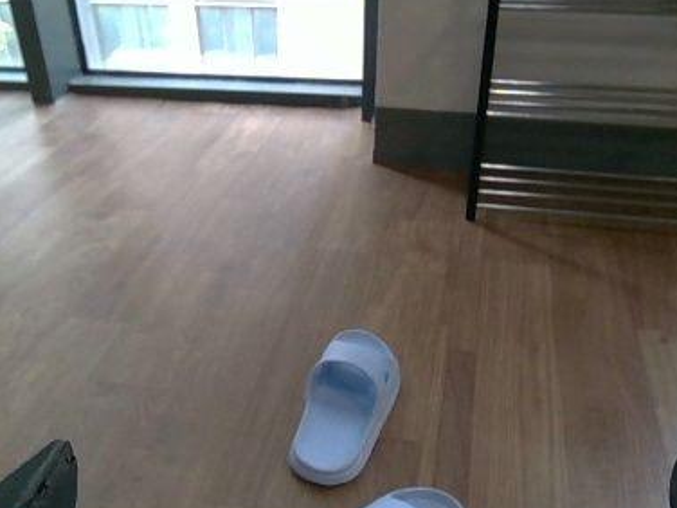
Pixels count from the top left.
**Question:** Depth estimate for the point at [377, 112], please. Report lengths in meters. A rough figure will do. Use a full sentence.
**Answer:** Seen from the camera, the point at [377, 112] lies at a depth of 1.42 m.

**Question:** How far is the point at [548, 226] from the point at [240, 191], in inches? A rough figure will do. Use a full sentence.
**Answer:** The point at [240, 191] lies at a distance from the point at [548, 226] of about 23 in.

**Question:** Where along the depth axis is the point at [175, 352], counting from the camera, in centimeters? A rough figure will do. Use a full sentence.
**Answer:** The estimated depth of the point at [175, 352] from the camera is 94 cm.

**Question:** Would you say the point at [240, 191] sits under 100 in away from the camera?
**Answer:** yes

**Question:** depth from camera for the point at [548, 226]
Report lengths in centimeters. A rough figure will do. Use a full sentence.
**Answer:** Seen from the camera, the point at [548, 226] lies at a depth of 128 cm.

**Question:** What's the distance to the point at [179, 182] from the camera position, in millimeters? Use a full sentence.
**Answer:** The point at [179, 182] has a depth from the camera of 1439 mm.

